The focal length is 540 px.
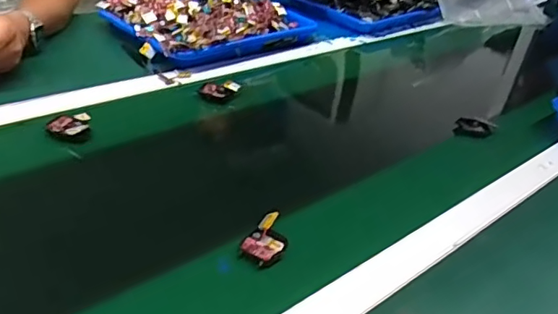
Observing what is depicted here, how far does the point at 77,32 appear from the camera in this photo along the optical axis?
898 millimetres

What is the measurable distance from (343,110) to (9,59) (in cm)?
205.1

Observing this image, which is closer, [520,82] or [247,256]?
[247,256]

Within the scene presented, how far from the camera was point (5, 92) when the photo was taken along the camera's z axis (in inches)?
29.18

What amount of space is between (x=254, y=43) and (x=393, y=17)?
401 mm

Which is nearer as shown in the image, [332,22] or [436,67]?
[332,22]

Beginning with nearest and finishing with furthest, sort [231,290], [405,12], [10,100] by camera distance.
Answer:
[231,290] → [10,100] → [405,12]

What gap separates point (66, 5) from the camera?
34.97 inches

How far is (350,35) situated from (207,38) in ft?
1.154

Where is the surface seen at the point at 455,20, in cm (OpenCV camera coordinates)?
(41.0, -31.6, 125.9)

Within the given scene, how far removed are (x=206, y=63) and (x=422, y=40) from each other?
2.064 feet

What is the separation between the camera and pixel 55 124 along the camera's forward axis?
0.634 metres

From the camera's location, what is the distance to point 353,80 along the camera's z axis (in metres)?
2.681

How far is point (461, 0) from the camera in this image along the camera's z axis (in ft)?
4.075

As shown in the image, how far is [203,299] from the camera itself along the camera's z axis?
1.579 ft

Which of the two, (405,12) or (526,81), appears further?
(526,81)

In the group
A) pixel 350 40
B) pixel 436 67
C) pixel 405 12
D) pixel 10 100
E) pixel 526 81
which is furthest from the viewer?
pixel 526 81

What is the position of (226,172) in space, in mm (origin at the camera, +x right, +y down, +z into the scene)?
(-139, 41, 1439)

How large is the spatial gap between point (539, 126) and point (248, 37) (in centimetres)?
50.7

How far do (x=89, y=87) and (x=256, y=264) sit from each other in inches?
16.49

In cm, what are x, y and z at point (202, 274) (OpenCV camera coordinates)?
(-6.8, 10.5, 48.8)

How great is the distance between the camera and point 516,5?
1.367 metres

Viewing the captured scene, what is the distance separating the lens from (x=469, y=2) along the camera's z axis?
1.264 meters
